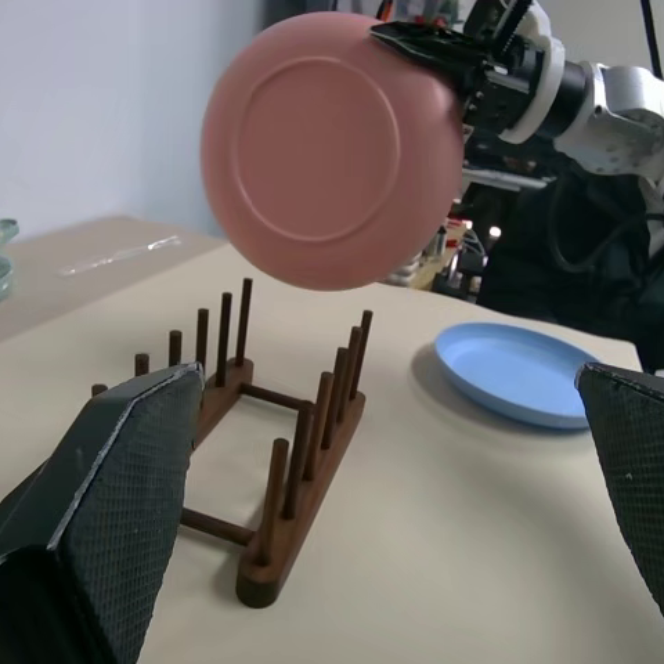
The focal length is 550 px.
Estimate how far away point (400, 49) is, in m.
0.332
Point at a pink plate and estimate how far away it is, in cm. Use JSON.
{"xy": [332, 141], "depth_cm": 34.9}
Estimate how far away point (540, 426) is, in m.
0.459
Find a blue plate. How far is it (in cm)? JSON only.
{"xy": [516, 372], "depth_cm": 55.0}
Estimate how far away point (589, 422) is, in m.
0.099
